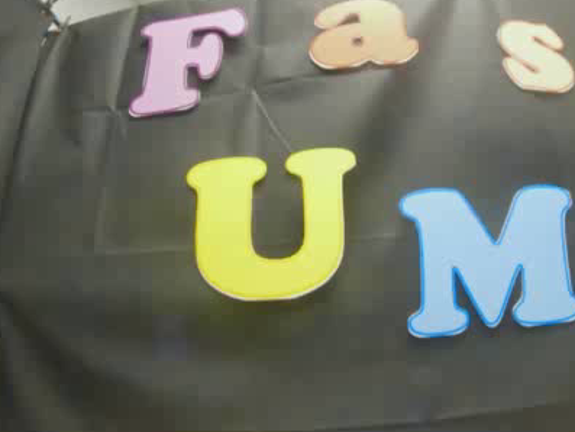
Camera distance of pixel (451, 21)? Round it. 41 in
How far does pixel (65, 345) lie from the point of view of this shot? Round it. 36 in
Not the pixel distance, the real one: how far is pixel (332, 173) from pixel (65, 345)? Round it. 29 in
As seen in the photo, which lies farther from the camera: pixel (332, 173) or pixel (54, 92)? pixel (54, 92)
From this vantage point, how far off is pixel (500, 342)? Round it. 32 in
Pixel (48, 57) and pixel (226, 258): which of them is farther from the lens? pixel (48, 57)
